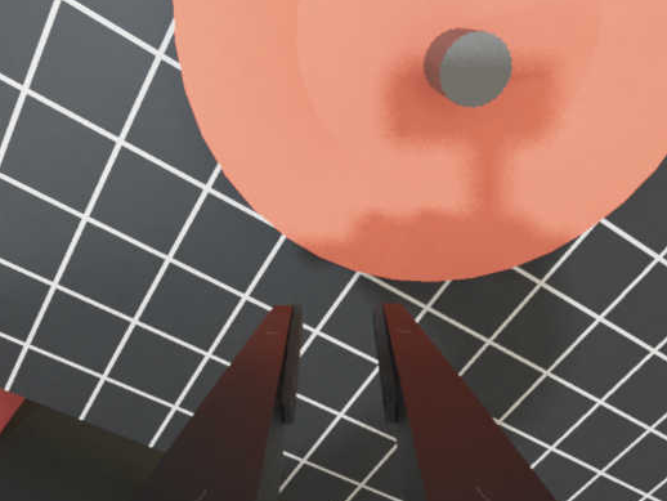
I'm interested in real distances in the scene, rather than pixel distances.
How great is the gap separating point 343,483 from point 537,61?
11.07 inches

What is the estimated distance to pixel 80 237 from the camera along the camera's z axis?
0.258 metres

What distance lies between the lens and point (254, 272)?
0.271 metres

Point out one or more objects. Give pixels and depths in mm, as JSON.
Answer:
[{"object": "plate", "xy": [370, 117], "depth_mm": 235}, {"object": "cap", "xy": [468, 66], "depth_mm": 197}]

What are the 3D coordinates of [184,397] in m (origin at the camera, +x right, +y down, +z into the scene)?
(-0.090, 0.088, 0.306)

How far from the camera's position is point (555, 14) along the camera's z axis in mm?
219

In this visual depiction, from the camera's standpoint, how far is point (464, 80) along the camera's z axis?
0.199 meters

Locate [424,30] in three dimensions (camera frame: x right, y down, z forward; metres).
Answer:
(0.039, -0.096, 0.219)

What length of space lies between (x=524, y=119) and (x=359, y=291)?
120 millimetres

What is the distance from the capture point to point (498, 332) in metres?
0.295

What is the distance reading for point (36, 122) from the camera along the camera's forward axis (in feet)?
0.764

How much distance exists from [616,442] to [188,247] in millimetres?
300

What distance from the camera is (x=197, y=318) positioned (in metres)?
0.283

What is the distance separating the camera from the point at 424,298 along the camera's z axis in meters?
0.283
